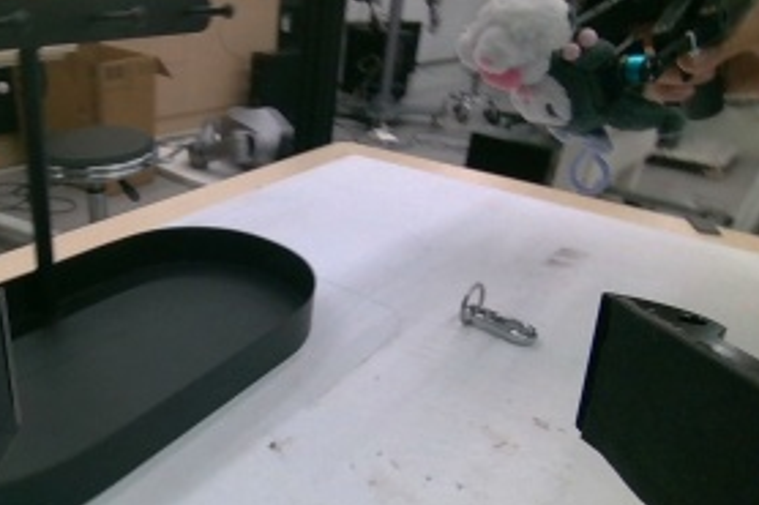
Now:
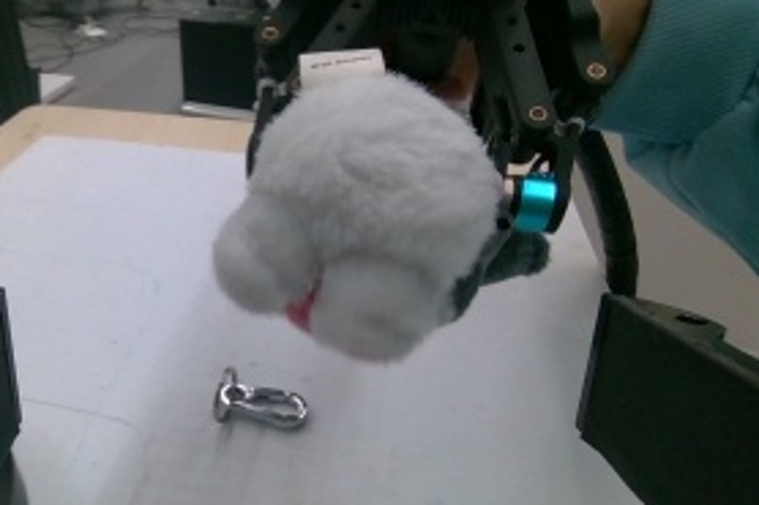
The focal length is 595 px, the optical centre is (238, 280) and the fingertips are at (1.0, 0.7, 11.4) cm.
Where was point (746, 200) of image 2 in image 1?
out of view
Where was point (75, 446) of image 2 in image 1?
[347, 307]
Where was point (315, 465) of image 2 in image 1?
[534, 366]
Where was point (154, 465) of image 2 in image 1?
[404, 330]
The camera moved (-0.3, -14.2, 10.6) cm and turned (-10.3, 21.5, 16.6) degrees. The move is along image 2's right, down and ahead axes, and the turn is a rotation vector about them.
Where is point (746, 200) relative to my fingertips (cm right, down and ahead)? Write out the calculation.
In image 1: out of view, so can't triangulate
Depth ~ 26.1 cm
Right of the camera ~ 22.6 cm
Down from the camera ~ -3.6 cm
Offset = (right, down, depth) - fingertips = (22.6, -3.6, 26.1) - (1.0, 0.7, 11.4) = (21.6, -4.3, 14.7) cm
Is that point where the fingertips would close? no
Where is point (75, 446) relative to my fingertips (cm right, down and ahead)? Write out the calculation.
In image 1: (347, 307)
Lens distortion: small
Corrected for the turn = (347, 307) rotated by (10.3, -21.5, -16.6) degrees = (111, 200)
Disparity in y = 200 - 446 = -246 px
Pixels from centre = 200 - 280 = -80 px
Depth = (focal length * move down - pixels from centre * move ahead) / disparity = (595 * (-14.2) - (-80) * 10.6) / (-246) = (-8449 - (-848)) / (-246) = -7601 / (-246) = 30.9 cm
Right of the camera = (x - centre x) * depth / focal length = (75 - 238) * 30.9 / 595 = -8.5 cm
Down from the camera = (y - centre y) * depth / focal length = (446 - 280) * 30.9 / 595 = 8.6 cm
Offset = (right, down, depth) - fingertips = (-8.5, 8.6, 30.9) - (1.0, 0.7, 11.4) = (-9.5, 7.9, 19.5) cm
Is that point where the fingertips would close? no
